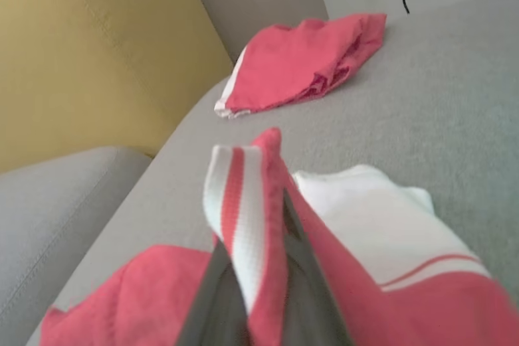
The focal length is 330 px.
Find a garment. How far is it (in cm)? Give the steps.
Position in the image: (298, 61)
Edge pixels: (230, 77), (381, 41)
Apparent size = sqrt((381 - 230)**2 + (77 - 41)**2) = 155 px
Physical size ~ 17.7 cm
Distance = focal length * physical size / apparent size = 330 * 17.7 / 155 = 37.7 cm
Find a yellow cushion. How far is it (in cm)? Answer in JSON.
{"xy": [67, 66], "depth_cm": 56.1}
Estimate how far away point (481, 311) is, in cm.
10.5
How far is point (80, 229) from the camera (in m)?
0.467
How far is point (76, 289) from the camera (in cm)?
28.4
